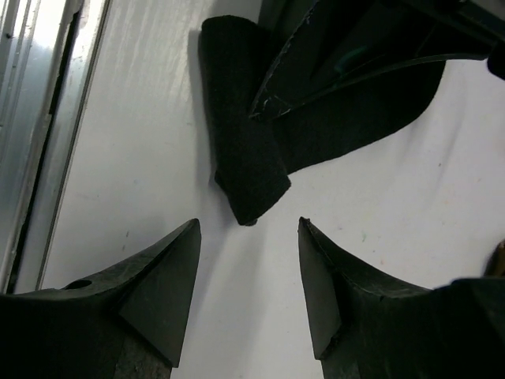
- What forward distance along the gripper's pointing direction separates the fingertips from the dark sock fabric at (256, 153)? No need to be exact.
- 0.04 m
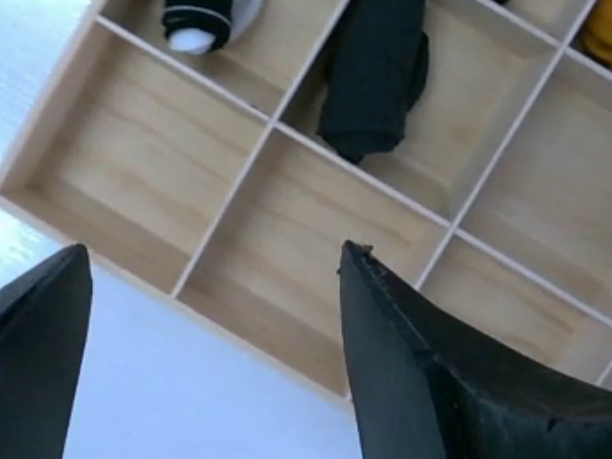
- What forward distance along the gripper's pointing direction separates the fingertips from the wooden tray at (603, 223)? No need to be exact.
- 0.16 m
